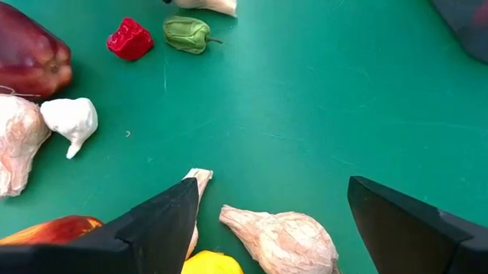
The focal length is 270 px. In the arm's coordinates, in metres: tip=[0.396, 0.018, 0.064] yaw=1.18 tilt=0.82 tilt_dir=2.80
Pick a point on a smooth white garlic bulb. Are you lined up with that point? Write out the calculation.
Smooth white garlic bulb: pixel (70, 114)
Spot straight below the gripper: (268, 215)
Gap right in the image ≈ -0.133 m
Gap up in the image ≈ 0.068 m
Image right, in the arm's axes = (cos(yaw), sin(yaw)) = (cos(1.18), sin(1.18)) = (0.381, 0.925)
Image up, in the arm's axes = (-sin(yaw), cos(yaw)) = (-0.925, 0.381)
Move = gap right · image right + gap up · image up = -0.133 · (0.381, 0.925) + 0.068 · (-0.925, 0.381) = (-0.114, -0.097) m
Goal = tip + move = (0.396, 0.018) + (-0.114, -0.097) = (0.282, -0.079) m
Length of the move = √((-0.114)² + (-0.097)²) = 0.150 m
Lined up (within 0.02 m)? 0.150 ≥ 0.02, so no
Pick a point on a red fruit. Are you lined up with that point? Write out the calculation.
Red fruit: pixel (129, 43)
Spot straight below the gripper: (268, 215)
Gap right in the image ≈ -0.106 m
Gap up in the image ≈ 0.136 m
Image right, in the arm's axes = (cos(yaw), sin(yaw)) = (cos(1.18), sin(1.18)) = (0.381, 0.925)
Image up, in the arm's axes = (-sin(yaw), cos(yaw)) = (-0.925, 0.381)
Move = gap right · image right + gap up · image up = -0.106 · (0.381, 0.925) + 0.136 · (-0.925, 0.381) = (-0.166, -0.046) m
Goal = tip + move = (0.396, 0.018) + (-0.166, -0.046) = (0.230, -0.028) m
Length of the move = √((-0.166)² + (-0.046)²) = 0.172 m
Lined up (within 0.02 m)? 0.172 ≥ 0.02, so no
